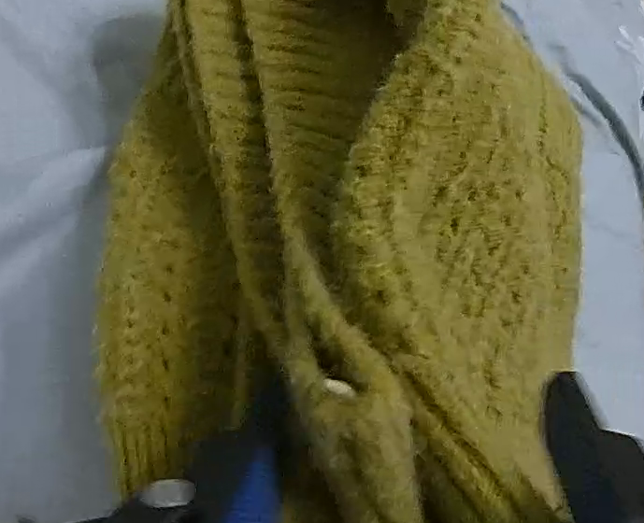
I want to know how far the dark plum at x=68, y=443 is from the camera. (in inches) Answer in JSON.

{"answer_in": null}

